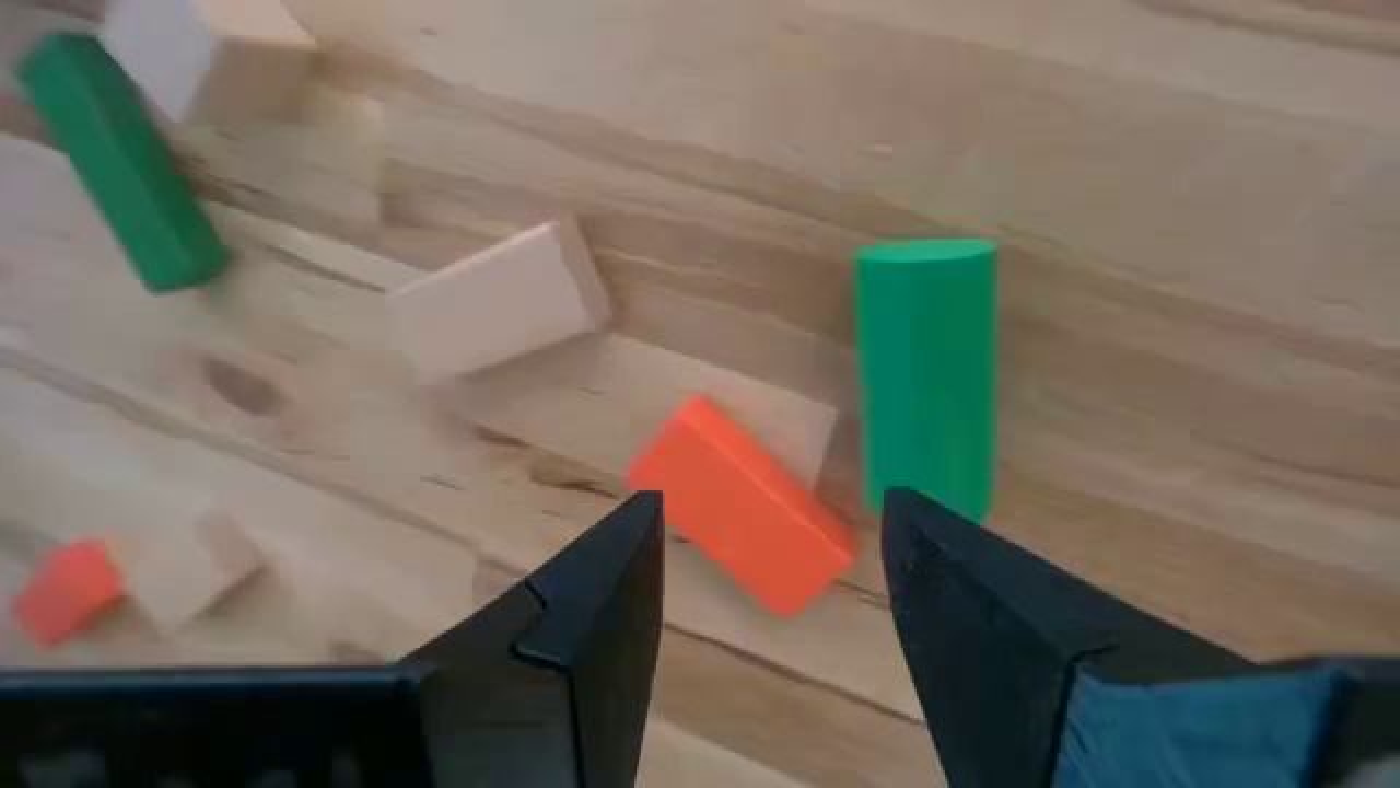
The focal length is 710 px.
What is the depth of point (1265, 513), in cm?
16.2
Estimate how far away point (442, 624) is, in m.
0.261
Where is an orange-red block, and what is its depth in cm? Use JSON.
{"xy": [740, 506], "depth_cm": 18.8}
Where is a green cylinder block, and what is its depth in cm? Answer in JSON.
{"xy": [926, 281], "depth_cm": 14.5}
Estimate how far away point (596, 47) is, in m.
0.172
